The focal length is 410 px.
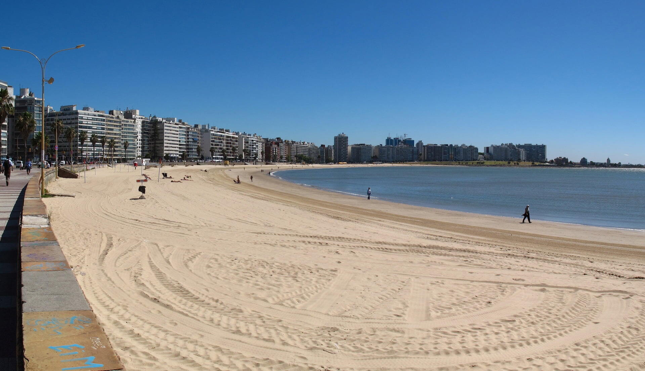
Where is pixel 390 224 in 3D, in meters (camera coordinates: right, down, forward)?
(2.98, 1.71, 18.20)

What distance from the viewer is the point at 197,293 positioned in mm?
6578

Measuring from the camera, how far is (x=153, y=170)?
73875mm

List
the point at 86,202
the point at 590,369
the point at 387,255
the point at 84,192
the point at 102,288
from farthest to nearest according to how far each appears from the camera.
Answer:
1. the point at 84,192
2. the point at 86,202
3. the point at 387,255
4. the point at 102,288
5. the point at 590,369

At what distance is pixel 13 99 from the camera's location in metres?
43.9

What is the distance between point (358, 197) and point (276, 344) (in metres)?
31.8

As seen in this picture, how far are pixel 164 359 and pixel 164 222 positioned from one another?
34.4 feet

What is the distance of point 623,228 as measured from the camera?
21.0 m

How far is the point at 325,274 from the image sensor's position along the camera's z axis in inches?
318

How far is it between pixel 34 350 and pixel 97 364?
0.58 meters

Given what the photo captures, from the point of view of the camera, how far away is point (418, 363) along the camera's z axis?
14.9ft

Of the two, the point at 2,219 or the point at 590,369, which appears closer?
the point at 590,369

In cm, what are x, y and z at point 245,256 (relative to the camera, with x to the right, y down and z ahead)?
(-175, 163, 944)

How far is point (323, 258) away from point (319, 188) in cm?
3883

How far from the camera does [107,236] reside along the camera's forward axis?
1102 cm

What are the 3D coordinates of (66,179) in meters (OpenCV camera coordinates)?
(-22.33, -0.48, 36.03)

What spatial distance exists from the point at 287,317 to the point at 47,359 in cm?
310

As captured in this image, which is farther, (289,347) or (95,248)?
(95,248)

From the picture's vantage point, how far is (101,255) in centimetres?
887

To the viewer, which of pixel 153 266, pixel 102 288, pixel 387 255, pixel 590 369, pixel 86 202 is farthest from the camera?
pixel 86 202

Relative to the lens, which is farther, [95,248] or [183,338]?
[95,248]

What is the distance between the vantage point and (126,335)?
15.5 feet

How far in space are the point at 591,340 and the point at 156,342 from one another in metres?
5.45
